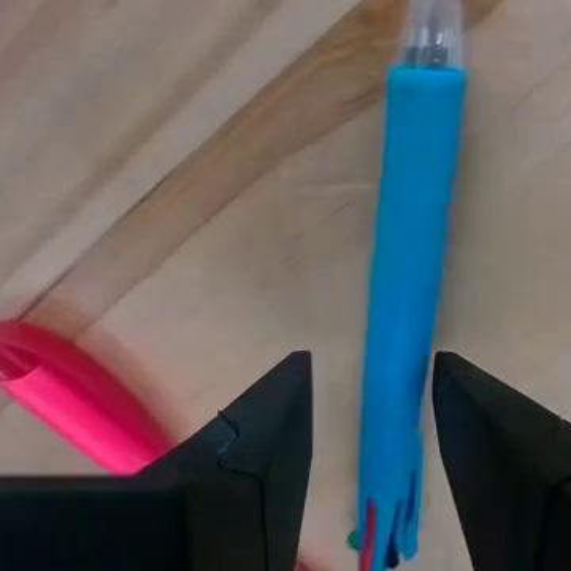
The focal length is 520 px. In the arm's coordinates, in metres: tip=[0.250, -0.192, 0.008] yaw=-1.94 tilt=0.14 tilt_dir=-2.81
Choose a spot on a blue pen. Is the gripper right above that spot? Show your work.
Blue pen: at (427, 84)
Spot straight below the gripper: (381, 379)
Error right in the image ≈ 0.005 m
Error up in the image ≈ 0.058 m
Image right, in the arm's axes = (cos(yaw), sin(yaw)) = (cos(-1.94), sin(-1.94)) = (-0.361, -0.933)
Image up, in the arm's axes = (-sin(yaw), cos(yaw)) = (0.933, -0.361)
Move = error right * image right + error up * image up = 0.005 * (-0.361, -0.933) + 0.058 * (0.933, -0.361) = (0.052, -0.026) m
Target = tip + move = (0.250, -0.192) + (0.052, -0.026) = (0.302, -0.218) m
Distance to move = sqrt(0.052^2 + (-0.026)^2) = 0.058 m
Lined up (within 0.02 m)? 0.058 >= 0.02, so no
